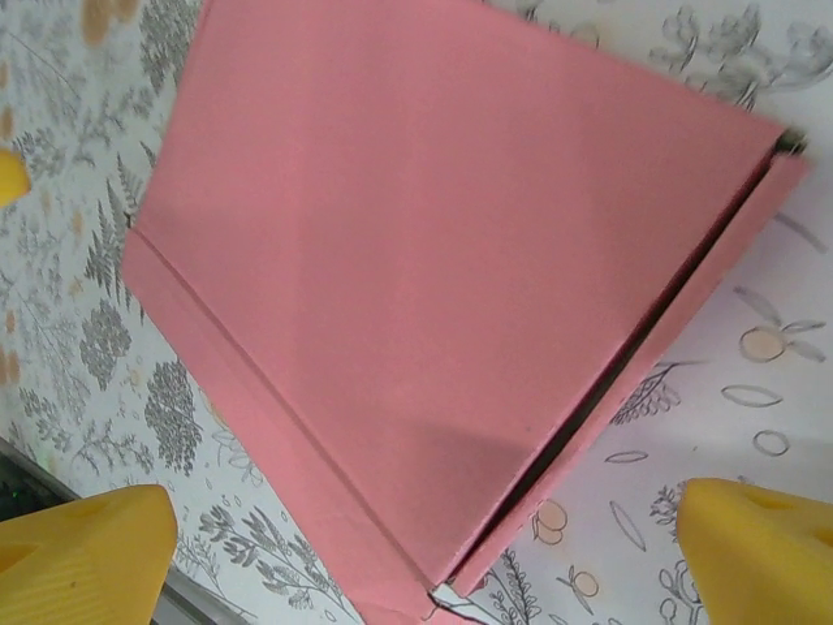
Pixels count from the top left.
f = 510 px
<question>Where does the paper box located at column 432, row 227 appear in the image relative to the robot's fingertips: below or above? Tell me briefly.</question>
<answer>The paper box located at column 432, row 227 appears above the robot's fingertips in the image.</answer>
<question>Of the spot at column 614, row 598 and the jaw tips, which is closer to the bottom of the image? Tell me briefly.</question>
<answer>The spot at column 614, row 598 is nearer the bottom of the image than the jaw tips.</answer>
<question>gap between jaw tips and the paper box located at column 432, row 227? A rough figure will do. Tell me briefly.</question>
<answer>Distance from the fingertips to the paper box: 3 in.</answer>
